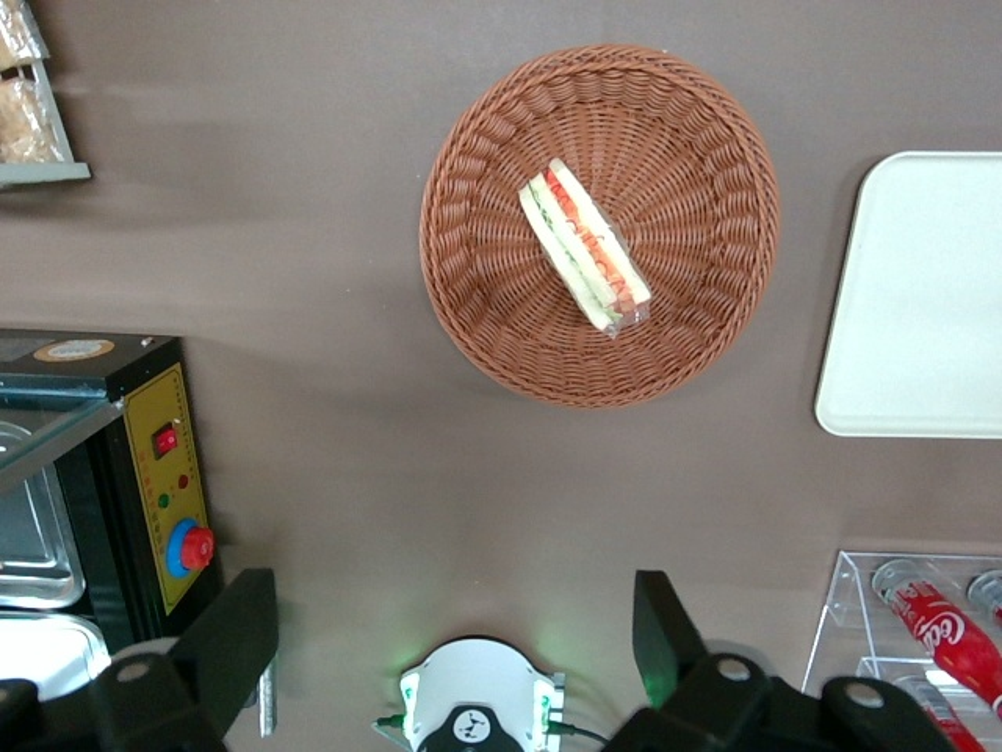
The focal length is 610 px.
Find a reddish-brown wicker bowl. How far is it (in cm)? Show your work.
Location: (663, 148)
Edges: (598, 46), (598, 406)
Size in pixels = 406 − 46 = 360 px
True size ≈ 29.0 cm
Depth = focal length × true size ÷ size in pixels = 610 × 29.0 ÷ 360 = 49.1 cm
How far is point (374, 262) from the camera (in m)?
0.564
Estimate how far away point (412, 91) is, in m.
0.510
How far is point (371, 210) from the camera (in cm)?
54.7
